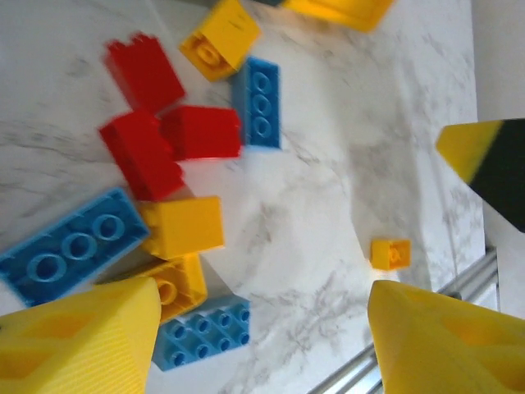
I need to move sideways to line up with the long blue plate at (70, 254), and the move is 95 millimetres to the left.
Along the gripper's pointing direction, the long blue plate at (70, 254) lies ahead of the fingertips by 50 millimetres.
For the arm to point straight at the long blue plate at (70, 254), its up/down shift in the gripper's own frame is 28 millimetres down.
